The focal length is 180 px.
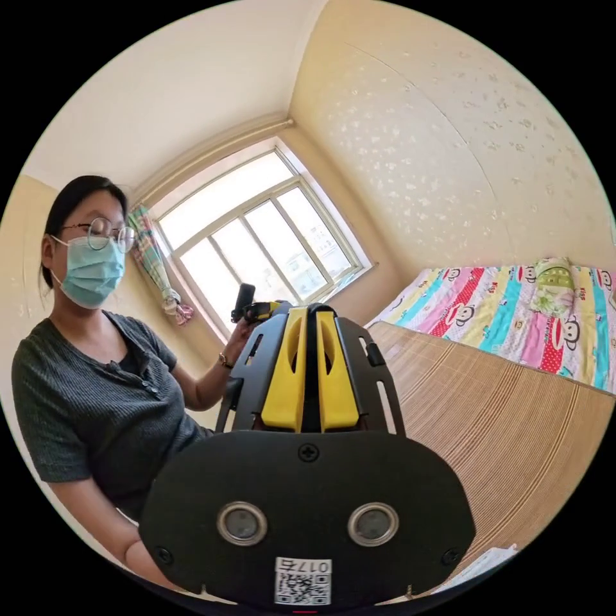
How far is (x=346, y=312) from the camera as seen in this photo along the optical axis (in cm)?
187.2

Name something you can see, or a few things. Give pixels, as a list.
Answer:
- window (256, 237)
